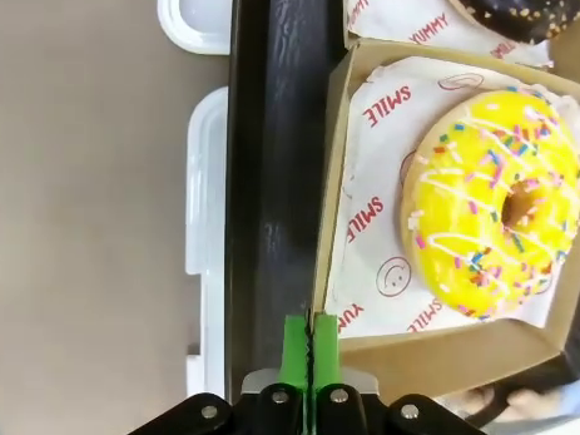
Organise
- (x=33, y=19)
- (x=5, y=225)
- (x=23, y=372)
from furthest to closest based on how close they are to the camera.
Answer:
(x=23, y=372) > (x=5, y=225) > (x=33, y=19)

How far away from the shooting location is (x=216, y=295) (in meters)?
0.469

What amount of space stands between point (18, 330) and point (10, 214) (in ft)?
0.447

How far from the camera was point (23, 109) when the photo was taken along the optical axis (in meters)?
0.374

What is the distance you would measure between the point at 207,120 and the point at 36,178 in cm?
17.9

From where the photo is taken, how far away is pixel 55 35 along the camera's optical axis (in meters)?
0.361

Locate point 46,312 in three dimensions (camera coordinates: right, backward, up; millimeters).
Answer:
(-264, -439, -104)

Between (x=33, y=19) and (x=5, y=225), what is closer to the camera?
(x=33, y=19)

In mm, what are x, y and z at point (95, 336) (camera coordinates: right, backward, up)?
(-214, -458, -131)

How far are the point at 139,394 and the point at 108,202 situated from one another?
0.235 meters

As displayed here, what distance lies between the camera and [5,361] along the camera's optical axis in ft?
1.459

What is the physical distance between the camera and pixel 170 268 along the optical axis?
0.452 m

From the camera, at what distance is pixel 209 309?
47.3cm

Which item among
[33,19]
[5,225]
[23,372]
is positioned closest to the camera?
[33,19]

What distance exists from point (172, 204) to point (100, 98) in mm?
124

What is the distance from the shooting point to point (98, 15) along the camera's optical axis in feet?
1.193

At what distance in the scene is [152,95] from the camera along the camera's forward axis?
0.397 meters

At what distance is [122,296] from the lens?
1.478 ft

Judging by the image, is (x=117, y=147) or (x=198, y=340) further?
(x=198, y=340)

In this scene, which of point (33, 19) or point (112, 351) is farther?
point (112, 351)

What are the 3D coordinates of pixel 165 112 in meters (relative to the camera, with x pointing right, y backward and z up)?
(-0.115, -0.404, 0.098)

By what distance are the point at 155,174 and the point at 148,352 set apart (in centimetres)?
20.2

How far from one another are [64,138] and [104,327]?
206 mm
